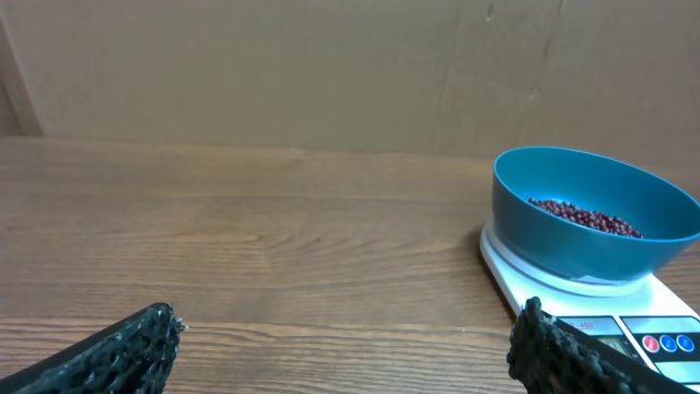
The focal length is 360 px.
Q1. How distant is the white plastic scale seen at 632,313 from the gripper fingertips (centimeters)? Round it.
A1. 32 cm

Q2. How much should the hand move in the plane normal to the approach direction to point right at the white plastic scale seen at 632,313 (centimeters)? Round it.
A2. right by 24 cm, down by 15 cm

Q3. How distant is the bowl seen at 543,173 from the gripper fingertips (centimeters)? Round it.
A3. 38 cm

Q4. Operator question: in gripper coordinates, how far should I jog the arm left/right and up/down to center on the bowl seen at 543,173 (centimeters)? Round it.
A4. right by 21 cm, down by 8 cm

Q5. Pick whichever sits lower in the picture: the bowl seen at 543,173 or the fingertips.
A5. the fingertips

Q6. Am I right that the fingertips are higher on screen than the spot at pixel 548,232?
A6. no

